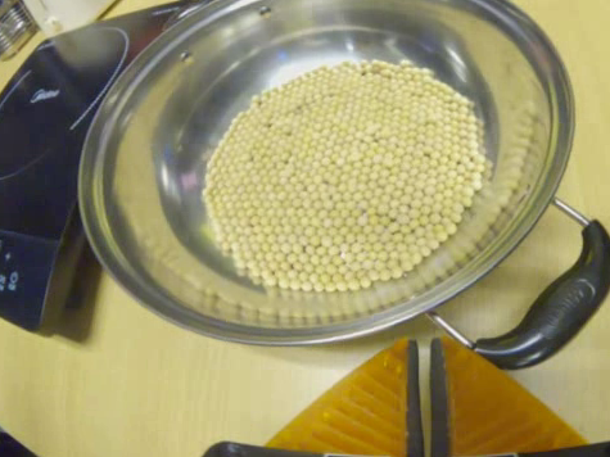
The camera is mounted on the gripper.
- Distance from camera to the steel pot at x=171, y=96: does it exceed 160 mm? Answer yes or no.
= yes
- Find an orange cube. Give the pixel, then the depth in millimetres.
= not in the image
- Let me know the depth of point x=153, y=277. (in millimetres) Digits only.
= 189
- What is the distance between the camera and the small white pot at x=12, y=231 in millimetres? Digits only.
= not in frame
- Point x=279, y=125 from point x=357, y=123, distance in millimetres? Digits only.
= 52
